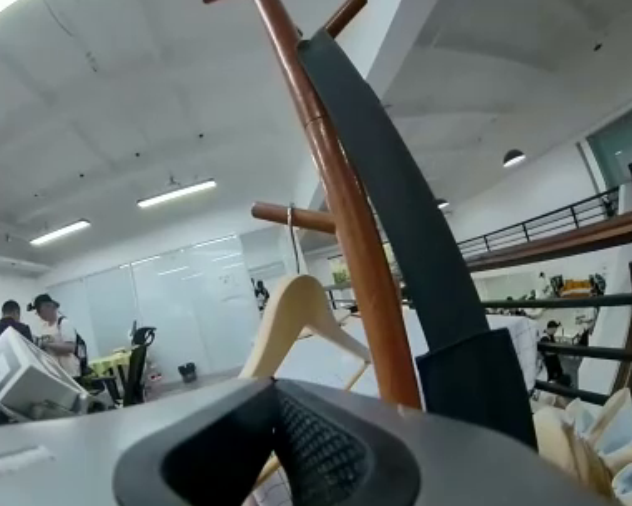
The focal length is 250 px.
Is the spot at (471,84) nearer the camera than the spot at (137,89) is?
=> No.
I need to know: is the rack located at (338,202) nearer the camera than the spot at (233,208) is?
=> Yes.
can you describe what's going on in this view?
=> it's a big indoor space with white walls and a high ceiling, seen past the dark gripper at the bottom. a wooden stand with a hanger and a dark strap on it is up close, and a couple of people are off to the left. there's a railed upper level over on the right.
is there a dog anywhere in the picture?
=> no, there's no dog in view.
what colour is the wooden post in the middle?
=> it's reddish brown.
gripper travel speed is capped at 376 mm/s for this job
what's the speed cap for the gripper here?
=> 376 mm/s
